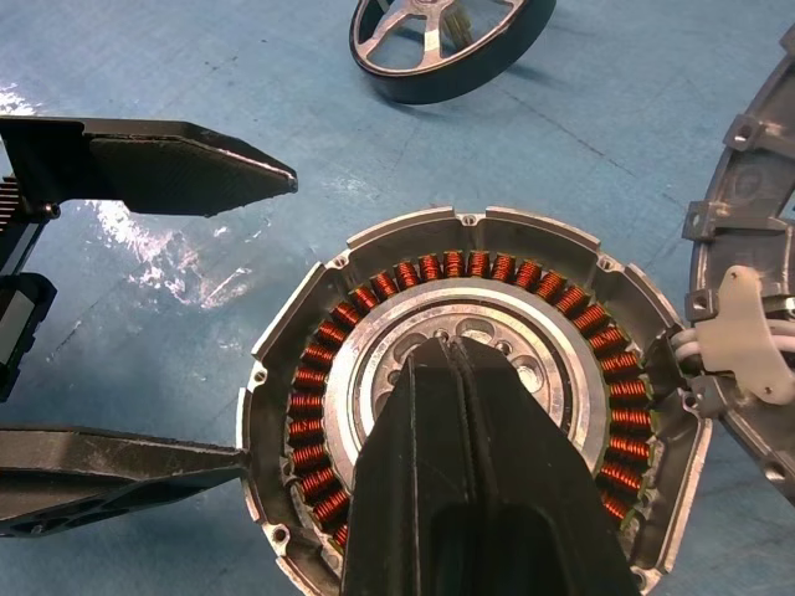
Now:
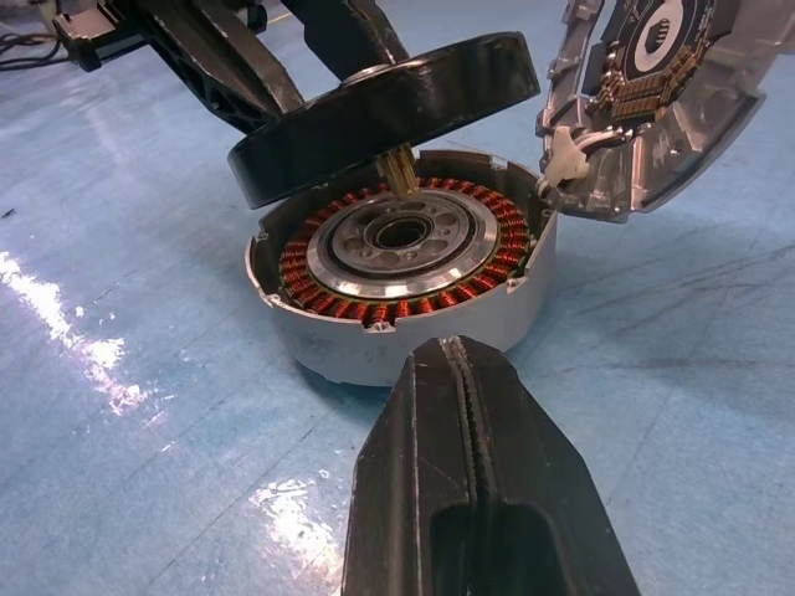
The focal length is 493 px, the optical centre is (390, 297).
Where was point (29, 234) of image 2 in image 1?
out of view
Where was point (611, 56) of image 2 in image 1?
out of view
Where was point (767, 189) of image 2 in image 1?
out of view
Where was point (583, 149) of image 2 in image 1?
[785, 354]
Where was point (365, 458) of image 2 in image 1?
on the gripper
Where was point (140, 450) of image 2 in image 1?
out of view
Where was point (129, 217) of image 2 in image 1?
hidden
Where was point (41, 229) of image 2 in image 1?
out of view
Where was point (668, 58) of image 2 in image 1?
out of view
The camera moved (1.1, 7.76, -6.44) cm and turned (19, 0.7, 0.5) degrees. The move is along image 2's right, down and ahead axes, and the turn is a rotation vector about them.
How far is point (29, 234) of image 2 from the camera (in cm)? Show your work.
Match in image 1: out of view, so can't triangulate
Depth ≈ 29.6 cm
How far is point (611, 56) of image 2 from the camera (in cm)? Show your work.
Match in image 1: out of view, so can't triangulate
Depth ≈ 14.2 cm
